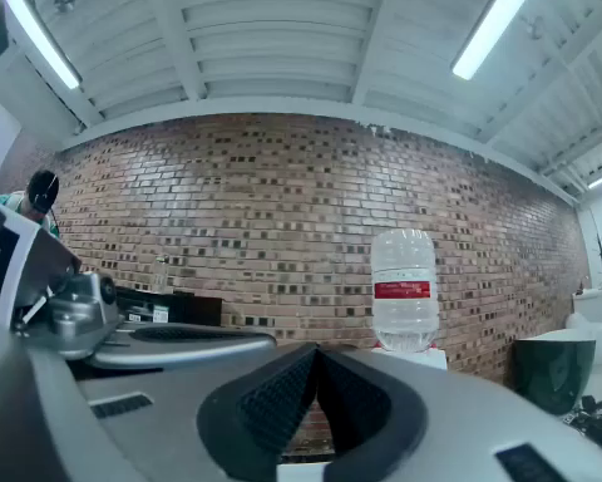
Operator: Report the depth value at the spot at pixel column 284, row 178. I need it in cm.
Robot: about 115 cm
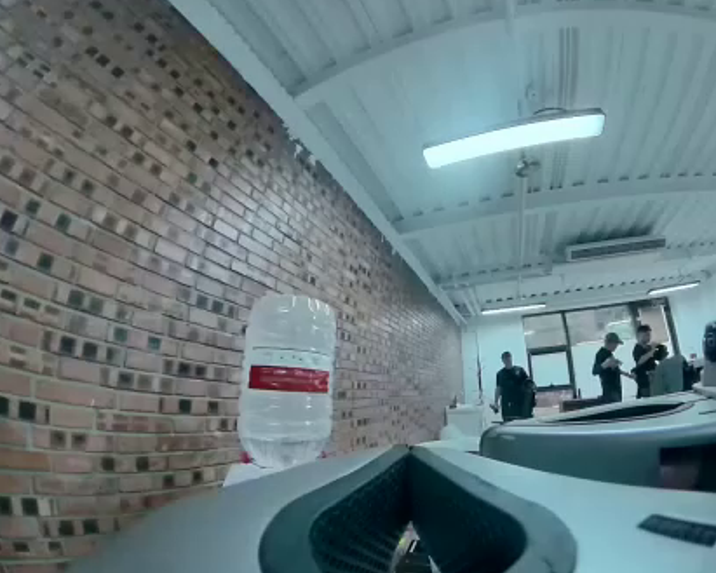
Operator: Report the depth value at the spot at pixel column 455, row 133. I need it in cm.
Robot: about 174 cm
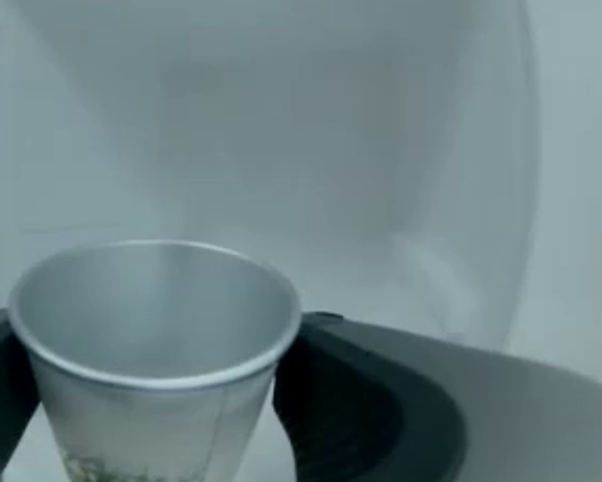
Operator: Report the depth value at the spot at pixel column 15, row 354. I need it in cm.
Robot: about 5 cm
